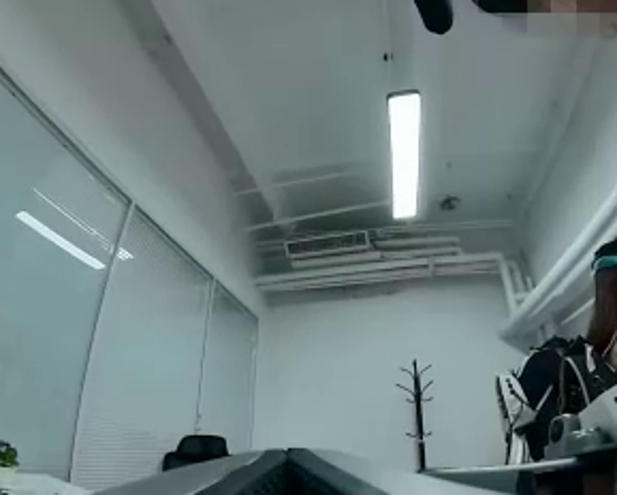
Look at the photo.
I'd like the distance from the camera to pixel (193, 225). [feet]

The camera is 8.2 ft from pixel (193, 225).

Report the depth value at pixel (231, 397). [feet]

Roughly 8.7 ft from the viewpoint.

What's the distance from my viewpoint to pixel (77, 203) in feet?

Close to 4.7 ft.

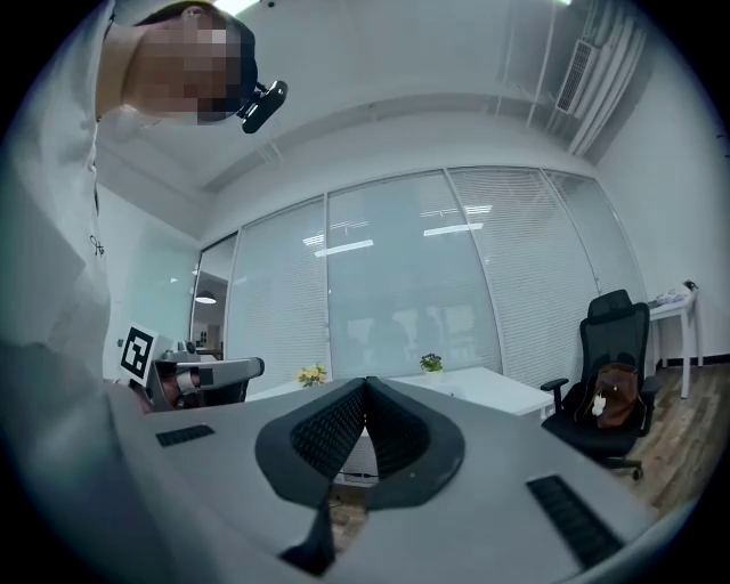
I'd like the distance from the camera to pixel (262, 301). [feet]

The camera is 4.3 ft from pixel (262, 301).

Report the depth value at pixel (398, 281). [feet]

Roughly 3.6 ft from the viewpoint.

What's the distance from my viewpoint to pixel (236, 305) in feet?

Close to 4.5 ft.

